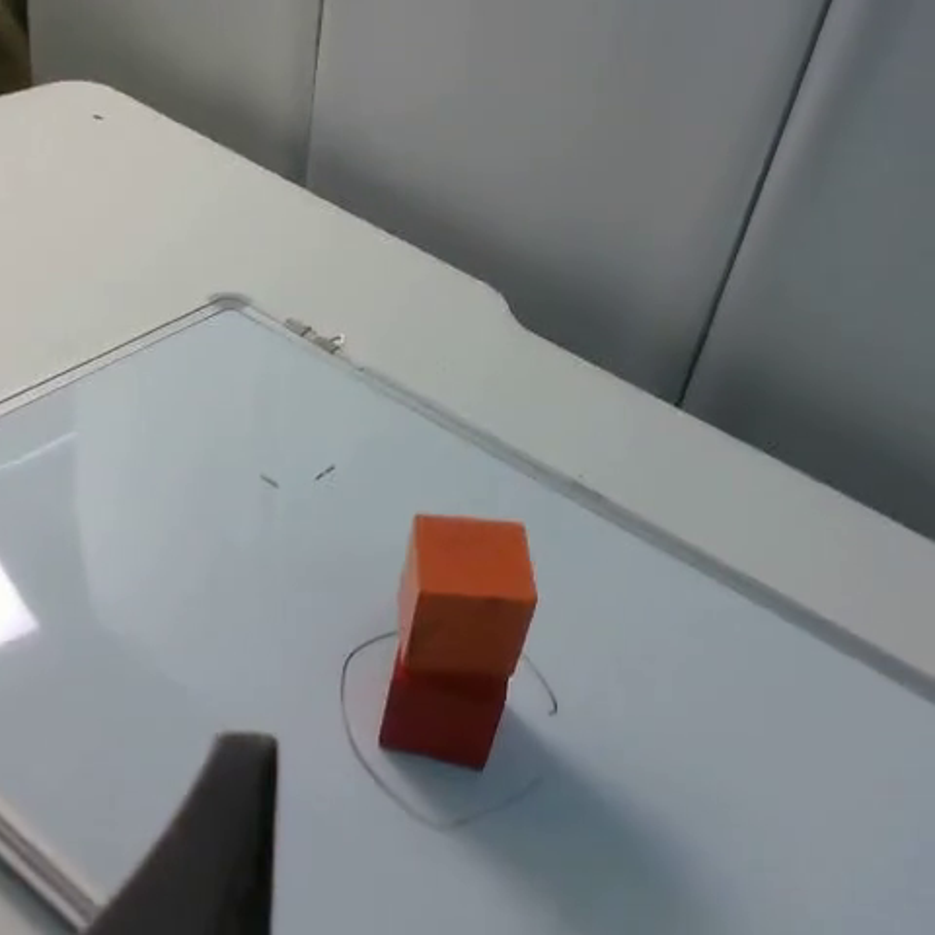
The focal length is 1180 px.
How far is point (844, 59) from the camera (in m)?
0.69
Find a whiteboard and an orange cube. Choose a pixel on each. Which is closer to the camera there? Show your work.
Whiteboard: at (137, 563), depth ~ 61.4 cm
Orange cube: at (470, 585), depth ~ 47.6 cm
Compare the depths: 47.6 < 61.4
Closer: orange cube
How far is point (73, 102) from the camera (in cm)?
106.5
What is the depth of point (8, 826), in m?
0.49
